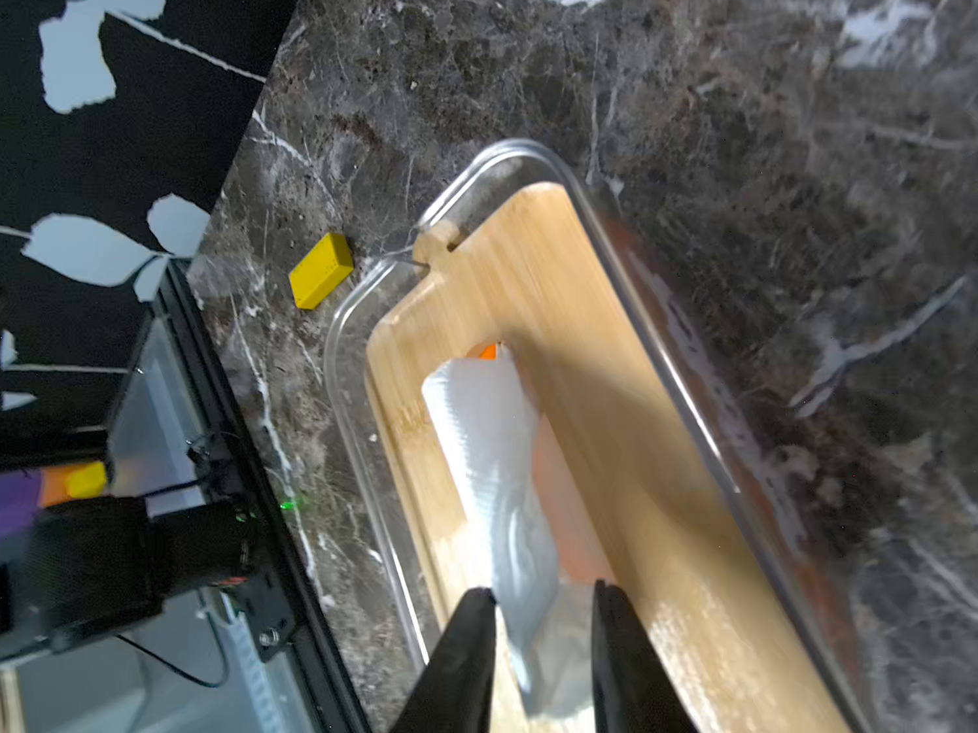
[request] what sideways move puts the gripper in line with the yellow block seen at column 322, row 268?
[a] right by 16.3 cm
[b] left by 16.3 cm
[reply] b
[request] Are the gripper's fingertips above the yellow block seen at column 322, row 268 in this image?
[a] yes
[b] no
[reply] b
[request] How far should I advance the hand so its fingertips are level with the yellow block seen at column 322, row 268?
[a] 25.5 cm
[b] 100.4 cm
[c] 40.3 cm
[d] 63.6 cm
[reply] a
